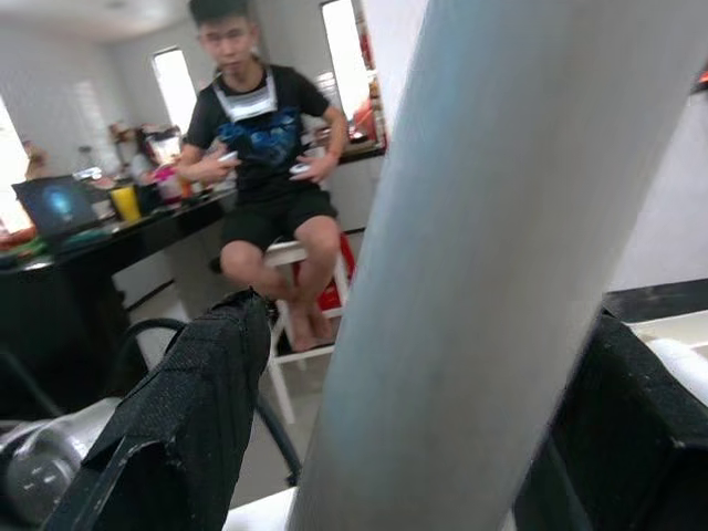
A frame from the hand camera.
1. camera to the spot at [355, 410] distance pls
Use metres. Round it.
Around 0.07m
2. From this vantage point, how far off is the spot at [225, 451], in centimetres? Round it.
Around 8cm
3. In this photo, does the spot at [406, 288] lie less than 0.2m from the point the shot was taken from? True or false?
True
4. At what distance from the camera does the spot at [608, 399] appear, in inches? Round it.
Around 3in
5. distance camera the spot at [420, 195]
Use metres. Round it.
Around 0.07m
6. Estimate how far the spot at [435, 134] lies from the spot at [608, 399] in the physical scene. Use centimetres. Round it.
Around 5cm
